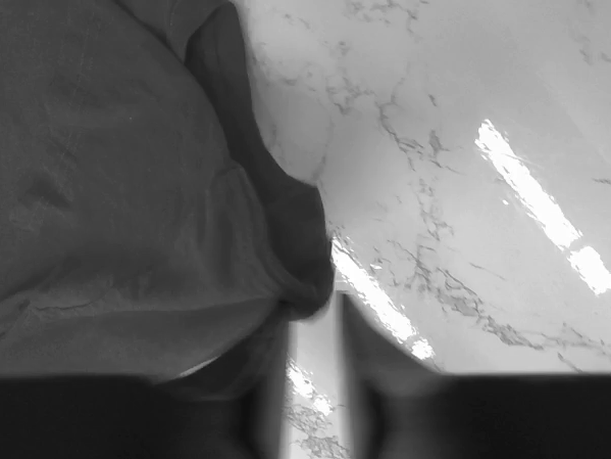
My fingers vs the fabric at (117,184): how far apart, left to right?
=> 13.3 centimeters to the left
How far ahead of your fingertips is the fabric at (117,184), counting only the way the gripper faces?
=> 12.5 centimeters
